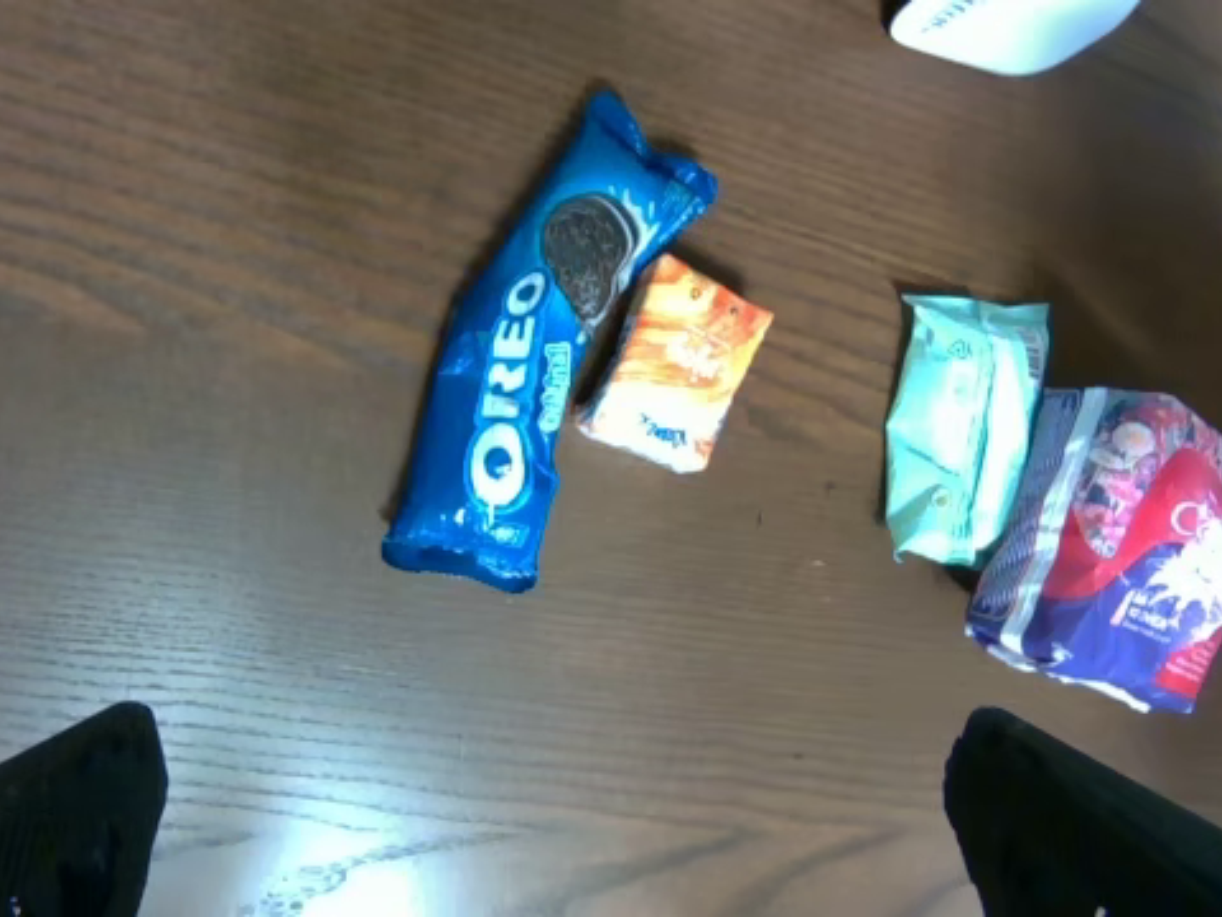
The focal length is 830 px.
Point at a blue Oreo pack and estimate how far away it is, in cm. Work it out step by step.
Location: (622, 199)
Opposite edges: (437, 571), (640, 135)
Size in pixels = √((640 − 437)² + (571 − 135)²) = 481 px
True size ≈ 18.4 cm
Distance from the camera = focal length × true size ÷ size in pixels = 830 × 18.4 ÷ 481 = 31.8 cm
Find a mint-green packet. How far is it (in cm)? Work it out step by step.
Location: (978, 347)
Opposite edges: (941, 562), (979, 300)
Size in pixels = √((979 − 941)² + (562 − 300)²) = 265 px
True size ≈ 12.0 cm
Distance from the camera = focal length × true size ÷ size in pixels = 830 × 12.0 ÷ 265 = 37.6 cm
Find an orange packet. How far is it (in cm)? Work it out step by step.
Location: (693, 329)
Opposite edges: (637, 451), (717, 283)
Size in pixels = √((717 − 637)² + (451 − 283)²) = 186 px
True size ≈ 7.1 cm
Distance from the camera = focal length × true size ÷ size in pixels = 830 × 7.1 ÷ 186 = 31.7 cm
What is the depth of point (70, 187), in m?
0.281
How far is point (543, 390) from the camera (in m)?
0.298
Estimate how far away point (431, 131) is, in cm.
31.3
